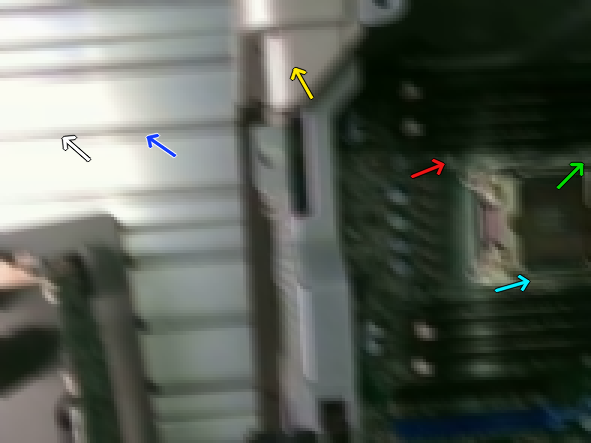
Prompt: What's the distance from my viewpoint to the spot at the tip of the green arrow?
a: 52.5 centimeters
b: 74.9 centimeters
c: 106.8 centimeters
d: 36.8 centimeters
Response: d: 36.8 centimeters

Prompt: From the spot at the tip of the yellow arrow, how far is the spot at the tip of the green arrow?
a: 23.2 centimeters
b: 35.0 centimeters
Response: a: 23.2 centimeters

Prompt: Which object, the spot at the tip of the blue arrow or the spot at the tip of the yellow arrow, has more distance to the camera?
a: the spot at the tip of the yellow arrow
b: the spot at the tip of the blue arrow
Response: b: the spot at the tip of the blue arrow

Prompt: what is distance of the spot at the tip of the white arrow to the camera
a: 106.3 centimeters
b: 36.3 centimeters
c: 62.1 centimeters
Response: b: 36.3 centimeters

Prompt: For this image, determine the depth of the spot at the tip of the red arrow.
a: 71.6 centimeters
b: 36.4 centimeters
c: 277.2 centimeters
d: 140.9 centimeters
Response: b: 36.4 centimeters

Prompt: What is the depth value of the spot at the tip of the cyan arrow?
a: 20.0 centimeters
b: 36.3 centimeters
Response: b: 36.3 centimeters

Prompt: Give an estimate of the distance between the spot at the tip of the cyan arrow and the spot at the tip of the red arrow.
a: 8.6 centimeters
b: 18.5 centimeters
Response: a: 8.6 centimeters

